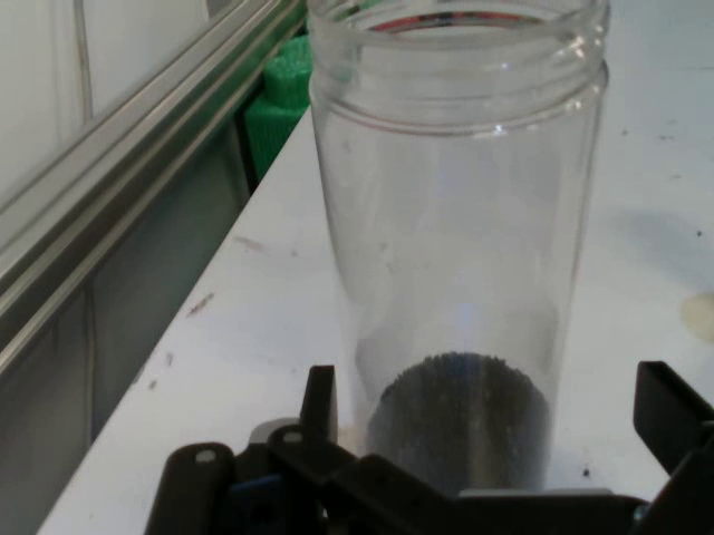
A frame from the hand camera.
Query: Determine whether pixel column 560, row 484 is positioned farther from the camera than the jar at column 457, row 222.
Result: yep
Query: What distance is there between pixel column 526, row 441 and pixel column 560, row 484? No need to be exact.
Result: 61 mm
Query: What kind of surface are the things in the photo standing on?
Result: They are on a white surface with some dark specks and marks.
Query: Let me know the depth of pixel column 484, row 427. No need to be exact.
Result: 186 mm
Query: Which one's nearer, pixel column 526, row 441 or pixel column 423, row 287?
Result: pixel column 423, row 287
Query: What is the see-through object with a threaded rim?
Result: A clear plastic jar
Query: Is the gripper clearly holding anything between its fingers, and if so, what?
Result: No, nothing is clearly held
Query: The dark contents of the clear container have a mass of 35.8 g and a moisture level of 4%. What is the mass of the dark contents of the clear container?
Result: The dark contents have a mass of 35.8 g.
